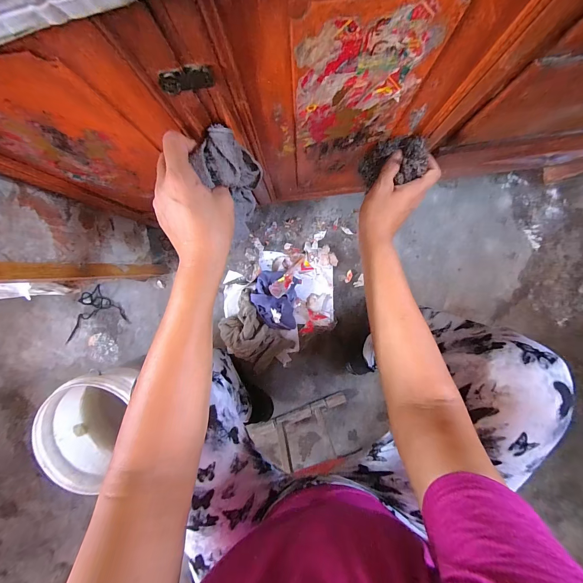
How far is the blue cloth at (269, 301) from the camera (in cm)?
79.6
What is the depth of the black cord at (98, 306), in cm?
85.2
